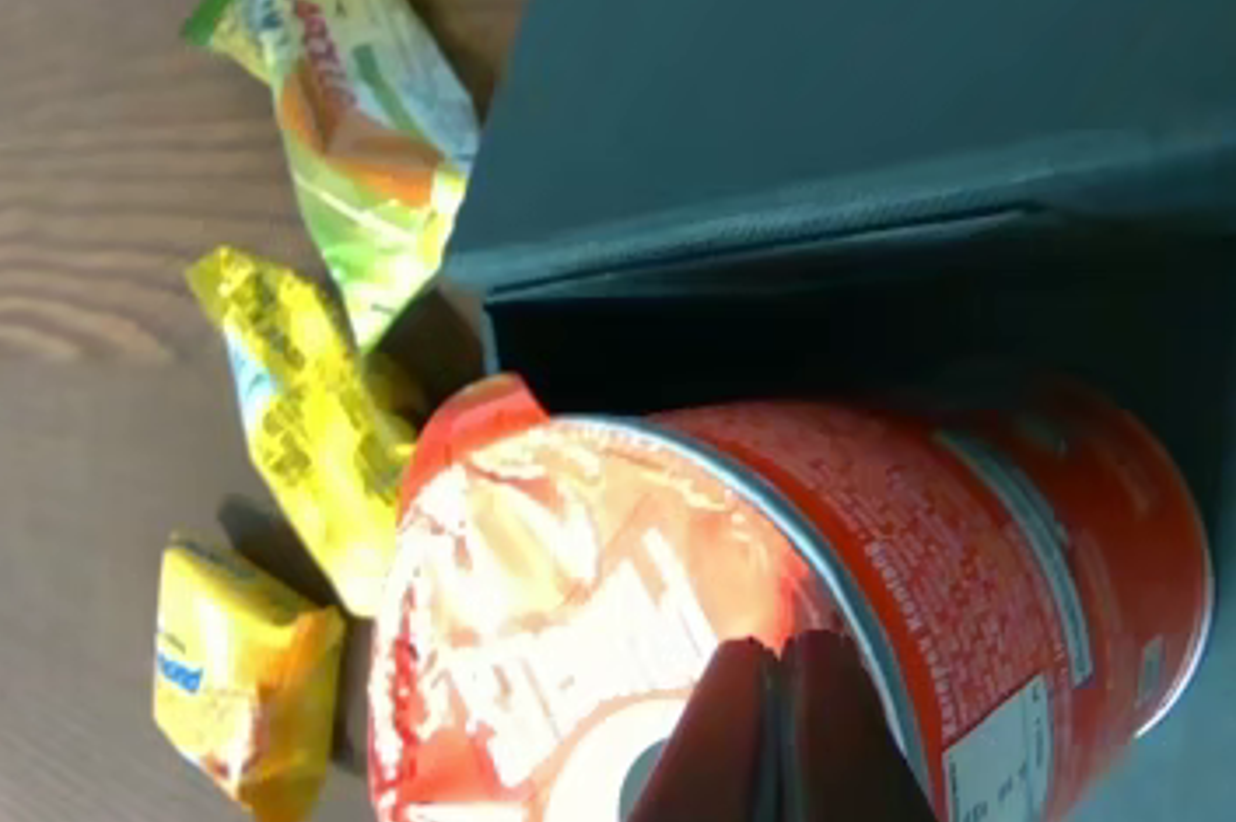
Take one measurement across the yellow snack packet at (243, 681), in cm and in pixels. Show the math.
Actual size: about 5.5 cm
Opposite edges: (231, 795), (255, 572)
Apparent size = sqrt((255 - 231)^2 + (795 - 572)^2) = 224 px
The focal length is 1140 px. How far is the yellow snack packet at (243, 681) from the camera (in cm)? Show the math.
Distance from the camera = focal length * actual size / apparent size = 1140 * 5.5 / 224 = 28.0 cm
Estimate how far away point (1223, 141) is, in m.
0.096
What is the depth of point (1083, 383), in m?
0.181
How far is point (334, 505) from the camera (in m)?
0.250
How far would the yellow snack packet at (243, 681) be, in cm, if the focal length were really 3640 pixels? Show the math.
Distance from the camera = focal length * actual size / apparent size = 3640 * 5.5 / 224 = 89.4 cm
